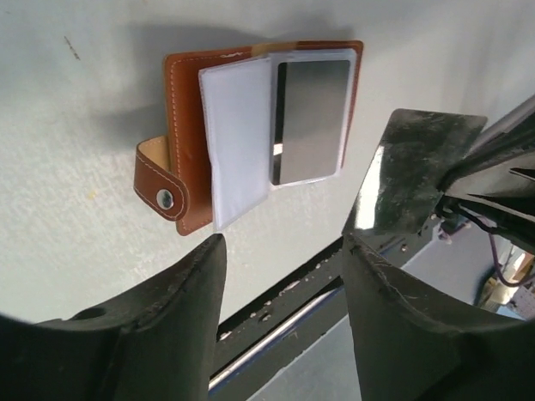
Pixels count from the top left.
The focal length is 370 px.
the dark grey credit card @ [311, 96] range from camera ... 24.4 centimetres.
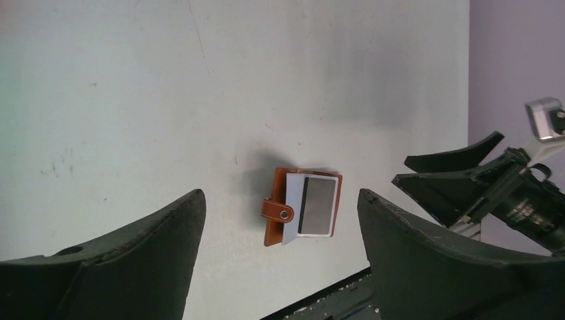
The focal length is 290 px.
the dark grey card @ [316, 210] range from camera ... 43.7 centimetres.
